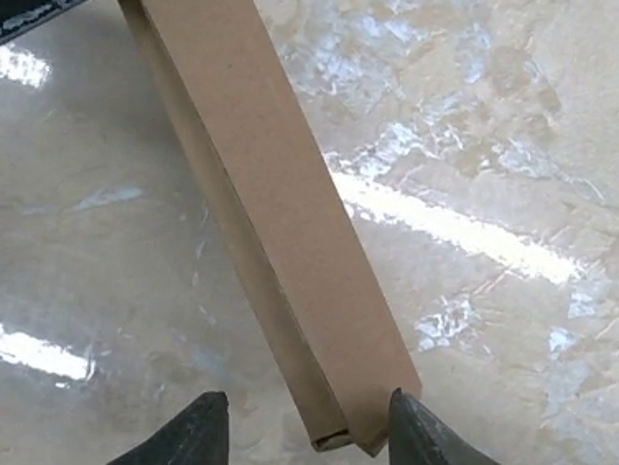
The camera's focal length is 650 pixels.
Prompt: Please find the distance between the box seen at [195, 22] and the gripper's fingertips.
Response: 0.090m

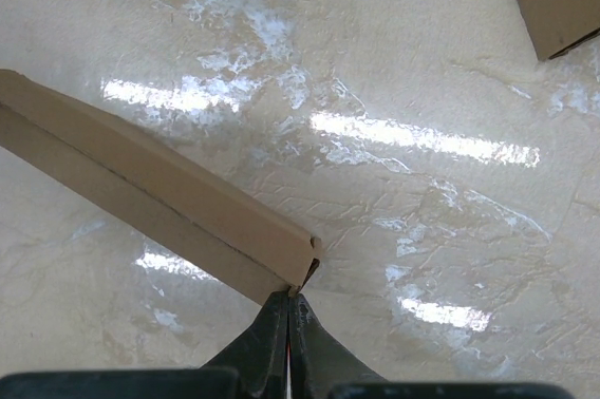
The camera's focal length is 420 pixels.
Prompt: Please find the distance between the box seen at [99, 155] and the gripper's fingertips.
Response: 0.085m

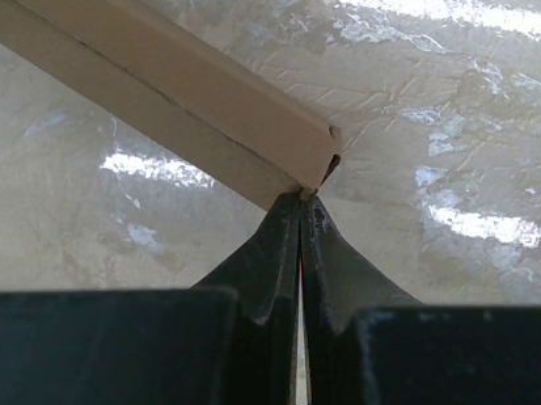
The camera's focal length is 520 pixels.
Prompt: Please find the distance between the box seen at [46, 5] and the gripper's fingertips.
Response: 0.090m

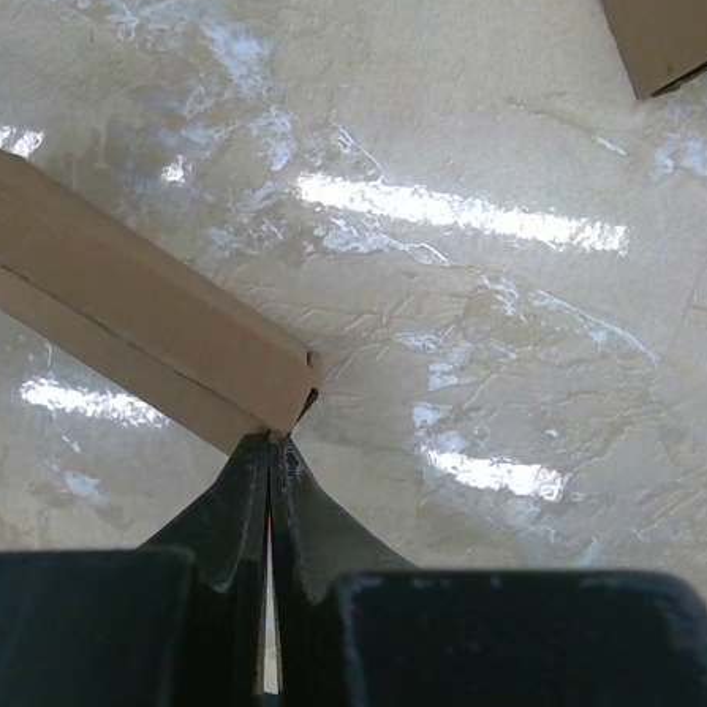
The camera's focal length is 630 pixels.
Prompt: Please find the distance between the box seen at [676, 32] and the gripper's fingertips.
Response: 0.169m

